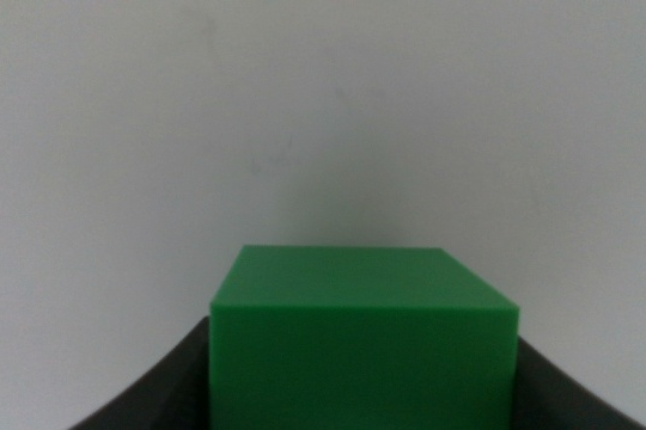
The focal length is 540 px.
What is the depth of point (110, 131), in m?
0.162
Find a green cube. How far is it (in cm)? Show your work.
Position in the image: (364, 333)
Opposite edges: (211, 338), (516, 338)
Apparent size = 516 - 211 = 305 px
Actual size ≈ 5.4 cm
Depth = focal length * actual size / apparent size = 540 * 5.4 / 305 = 9.6 cm
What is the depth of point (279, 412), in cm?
9.7
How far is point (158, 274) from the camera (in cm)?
16.9
